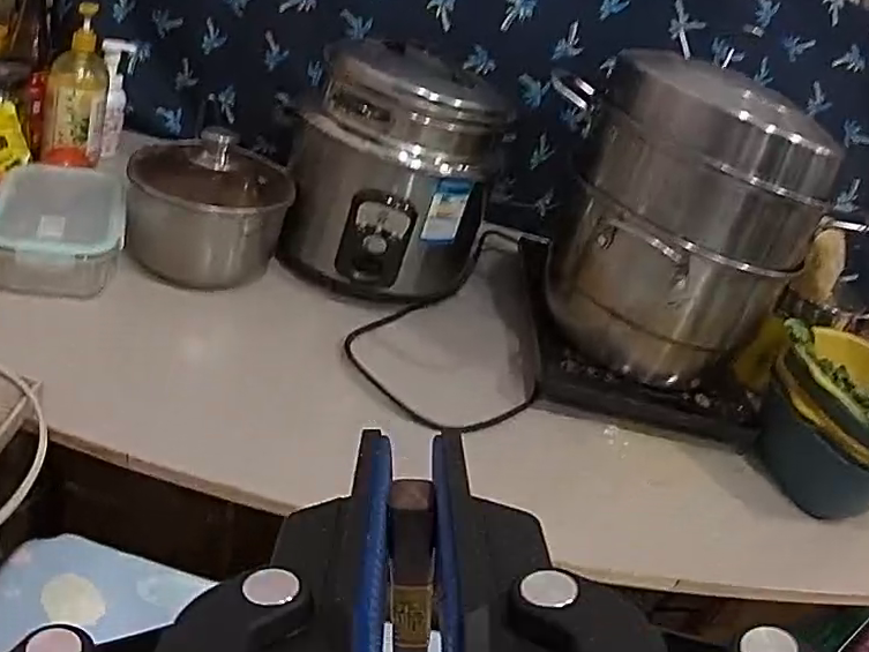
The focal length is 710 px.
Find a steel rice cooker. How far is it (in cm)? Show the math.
Position in the image: (392, 186)
Endpoints: (293, 145), (484, 206)
Apparent size = sqrt((484 - 293)^2 + (206 - 145)^2) = 201 px
True size: about 22.3 cm
Distance = focal length * true size / apparent size = 710 * 22.3 / 201 = 78.8 cm
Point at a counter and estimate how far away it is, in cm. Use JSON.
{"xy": [222, 372], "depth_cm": 63.3}
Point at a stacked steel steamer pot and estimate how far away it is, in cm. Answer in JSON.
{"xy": [697, 222], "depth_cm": 64.2}
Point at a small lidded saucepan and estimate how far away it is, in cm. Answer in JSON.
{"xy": [207, 211], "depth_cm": 69.6}
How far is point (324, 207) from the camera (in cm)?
76.4
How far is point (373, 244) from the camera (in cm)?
75.7
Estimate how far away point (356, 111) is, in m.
0.729
